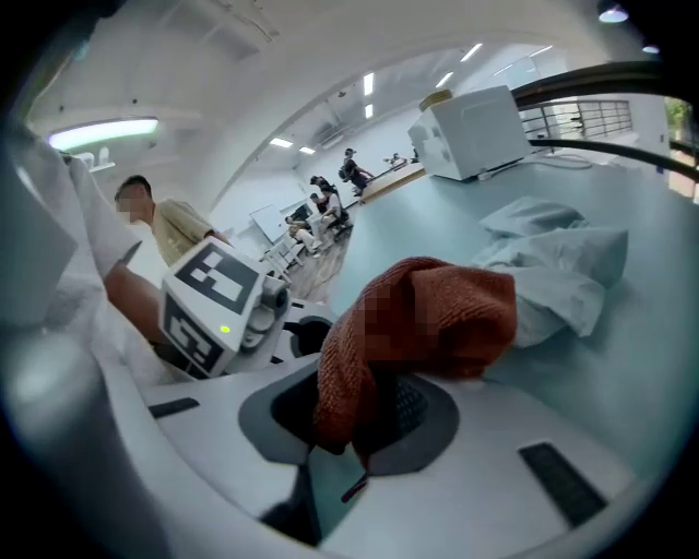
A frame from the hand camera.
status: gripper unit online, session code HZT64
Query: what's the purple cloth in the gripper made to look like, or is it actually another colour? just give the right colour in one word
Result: rust
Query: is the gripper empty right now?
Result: no, it's holding a cloth
Query: How far away from the viewer does the seated person at pixel x=329, y=209 sit?
Result: 343.1cm.
Query: For the rust-red cloth at pixel x=431, y=318 and the surface at x=421, y=209, whose distance to the camera is larger?
Result: The surface at x=421, y=209.
Query: Say the depth of the surface at x=268, y=235.
Result: 379.7cm.
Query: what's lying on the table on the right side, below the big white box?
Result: a crumpled pale cloth
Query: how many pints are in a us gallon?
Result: 8 pints
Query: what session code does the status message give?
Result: the session code is HZT64.
